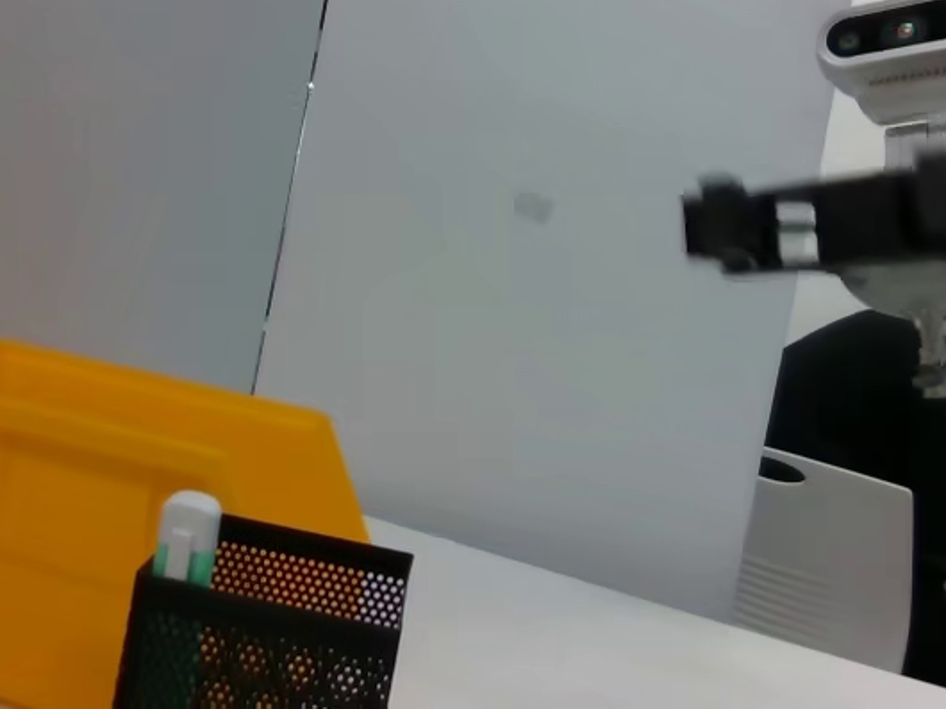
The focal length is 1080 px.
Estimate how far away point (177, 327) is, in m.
0.784
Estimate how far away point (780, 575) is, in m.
1.589
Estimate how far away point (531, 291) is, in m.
0.859
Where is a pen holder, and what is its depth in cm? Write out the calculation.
Position in the image: (275, 629)
Endpoints: (131, 604), (397, 648)
Span in pixels = sqrt((397 - 131)**2 + (648 - 604)**2) = 270 px
Real span ~ 6.9 cm
Depth = focal length * real span / span in pixels = 1080 * 6.9 / 270 = 27.6 cm
